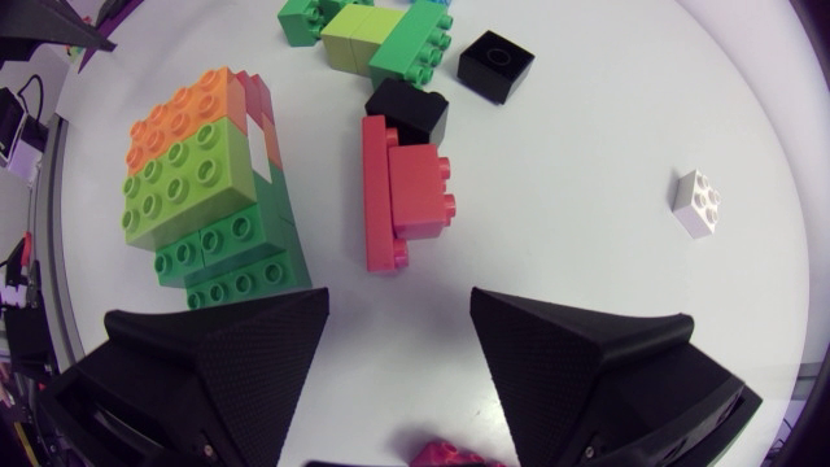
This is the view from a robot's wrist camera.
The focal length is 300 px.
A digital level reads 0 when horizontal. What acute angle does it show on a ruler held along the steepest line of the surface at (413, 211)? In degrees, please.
around 1 deg
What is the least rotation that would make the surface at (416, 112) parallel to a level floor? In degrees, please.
around 3 deg
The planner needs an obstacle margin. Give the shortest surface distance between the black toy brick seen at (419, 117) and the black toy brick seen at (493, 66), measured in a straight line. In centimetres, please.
around 3.4cm
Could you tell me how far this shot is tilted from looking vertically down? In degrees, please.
around 11 deg
